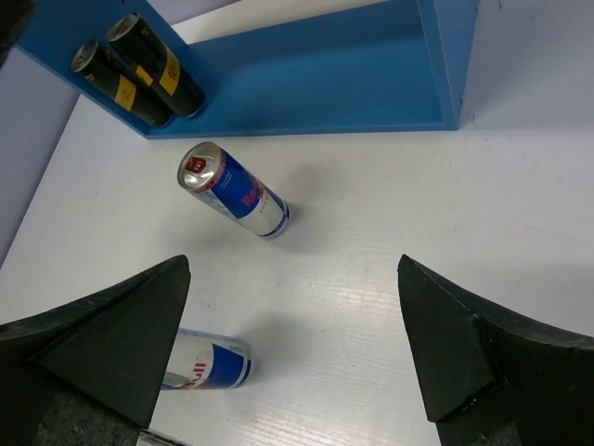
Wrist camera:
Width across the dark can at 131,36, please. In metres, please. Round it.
around 0.05 metres
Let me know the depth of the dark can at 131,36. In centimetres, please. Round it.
around 46 centimetres
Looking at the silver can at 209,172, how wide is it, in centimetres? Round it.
around 5 centimetres
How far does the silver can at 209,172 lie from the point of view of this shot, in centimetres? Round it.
around 33 centimetres
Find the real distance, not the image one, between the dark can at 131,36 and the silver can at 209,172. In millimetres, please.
around 269 millimetres
